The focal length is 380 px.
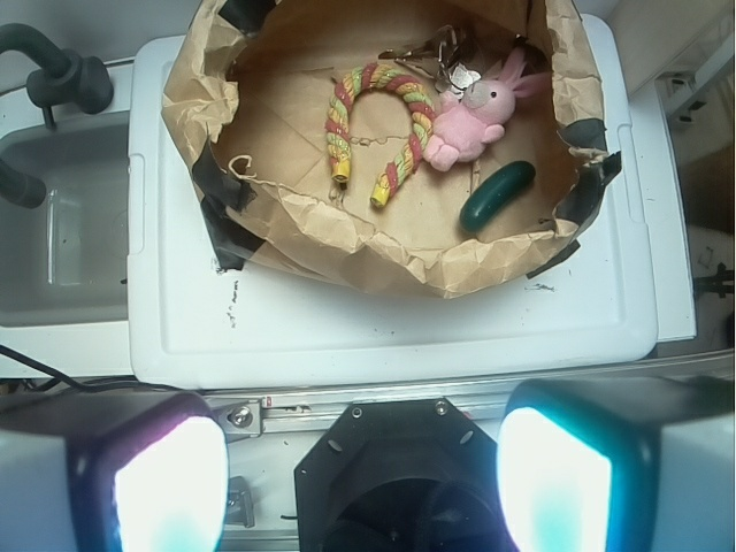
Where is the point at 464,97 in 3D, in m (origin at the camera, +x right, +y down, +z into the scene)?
(0.080, -0.130, 0.261)

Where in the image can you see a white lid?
[380, 327]

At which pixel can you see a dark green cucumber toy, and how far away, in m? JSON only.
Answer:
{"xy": [498, 196], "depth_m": 0.251}

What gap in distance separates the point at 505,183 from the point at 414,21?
0.14 metres

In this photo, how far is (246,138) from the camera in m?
0.28

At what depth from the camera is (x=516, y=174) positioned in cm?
25.3

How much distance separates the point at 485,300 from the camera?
283 millimetres

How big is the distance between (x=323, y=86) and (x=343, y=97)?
0.069 ft

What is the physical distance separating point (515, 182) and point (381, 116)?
0.356ft

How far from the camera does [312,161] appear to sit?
10.94 inches

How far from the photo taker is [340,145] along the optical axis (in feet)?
0.89

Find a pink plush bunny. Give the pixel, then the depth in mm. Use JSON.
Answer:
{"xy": [474, 114], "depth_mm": 259}

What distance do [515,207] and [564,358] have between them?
12.1cm

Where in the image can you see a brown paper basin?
[345,237]

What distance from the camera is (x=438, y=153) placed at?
263mm

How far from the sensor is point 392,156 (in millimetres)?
277

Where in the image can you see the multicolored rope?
(338,128)

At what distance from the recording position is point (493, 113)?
0.25 metres

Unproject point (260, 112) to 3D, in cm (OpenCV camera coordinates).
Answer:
(-6.7, -12.7, 28.1)
